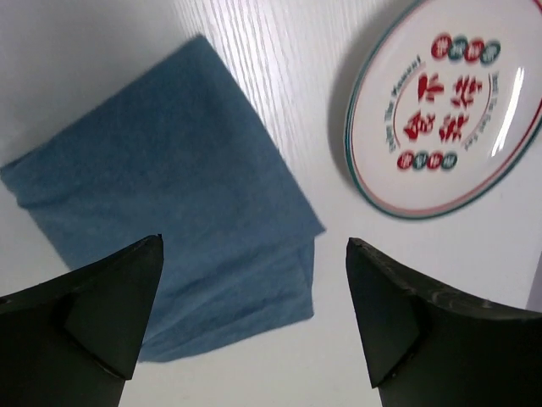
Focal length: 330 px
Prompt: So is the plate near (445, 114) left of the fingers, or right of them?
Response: right

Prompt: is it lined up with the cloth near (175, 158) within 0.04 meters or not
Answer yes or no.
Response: no

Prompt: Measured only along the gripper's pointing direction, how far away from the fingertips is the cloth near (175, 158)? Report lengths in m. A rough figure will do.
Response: 0.09 meters

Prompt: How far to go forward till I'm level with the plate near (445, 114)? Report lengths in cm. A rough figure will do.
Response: 17 centimeters

